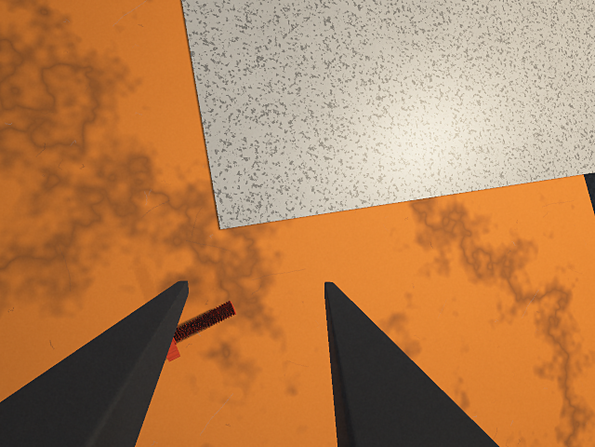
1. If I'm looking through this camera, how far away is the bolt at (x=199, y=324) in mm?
about 198 millimeters
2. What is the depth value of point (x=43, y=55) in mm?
about 203 millimeters
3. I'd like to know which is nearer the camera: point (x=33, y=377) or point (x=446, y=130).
point (x=33, y=377)
